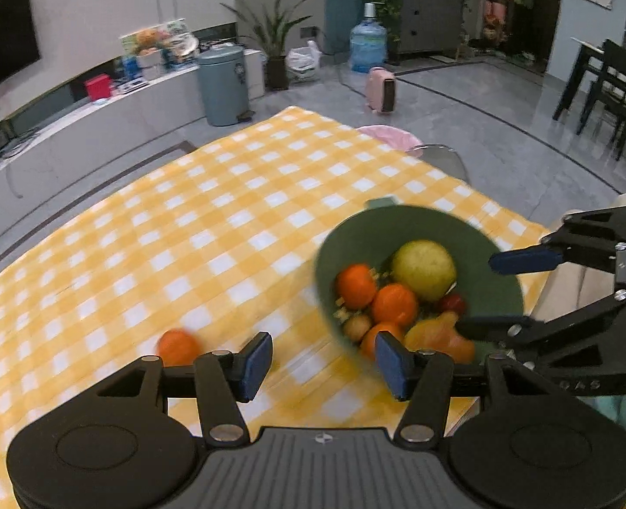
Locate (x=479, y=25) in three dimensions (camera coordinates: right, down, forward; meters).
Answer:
(2.289, -3.226, 3.244)

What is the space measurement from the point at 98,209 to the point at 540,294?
0.717 m

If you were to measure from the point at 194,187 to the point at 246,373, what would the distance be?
1.503 feet

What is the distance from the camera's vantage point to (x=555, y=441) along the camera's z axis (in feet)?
0.140

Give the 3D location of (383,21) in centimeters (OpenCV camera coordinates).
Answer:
(56.0, -192.9, 213.3)

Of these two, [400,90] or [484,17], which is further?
[484,17]

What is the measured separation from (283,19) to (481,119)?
1402 mm

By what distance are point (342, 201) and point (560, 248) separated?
32.9 cm

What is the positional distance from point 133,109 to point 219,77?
473mm

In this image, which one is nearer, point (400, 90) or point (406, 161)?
point (406, 161)

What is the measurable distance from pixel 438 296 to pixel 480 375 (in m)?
0.231

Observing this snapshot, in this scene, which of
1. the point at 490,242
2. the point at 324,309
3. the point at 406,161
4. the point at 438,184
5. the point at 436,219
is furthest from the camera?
the point at 406,161

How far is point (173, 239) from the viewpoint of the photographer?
423 mm

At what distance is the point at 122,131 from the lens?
4.531 ft

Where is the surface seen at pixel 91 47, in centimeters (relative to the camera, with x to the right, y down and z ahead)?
(-118.5, -109.9, 115.0)

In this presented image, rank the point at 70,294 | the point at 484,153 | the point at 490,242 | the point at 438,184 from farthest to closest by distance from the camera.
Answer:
1. the point at 484,153
2. the point at 438,184
3. the point at 70,294
4. the point at 490,242

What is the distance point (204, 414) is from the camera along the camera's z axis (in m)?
0.067

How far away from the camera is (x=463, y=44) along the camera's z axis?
282.0 cm

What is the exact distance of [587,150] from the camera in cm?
156.2

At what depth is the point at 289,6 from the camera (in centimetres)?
176.7

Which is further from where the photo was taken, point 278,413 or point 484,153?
point 484,153

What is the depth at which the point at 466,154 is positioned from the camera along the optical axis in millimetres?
1358

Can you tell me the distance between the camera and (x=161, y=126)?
152.5 cm
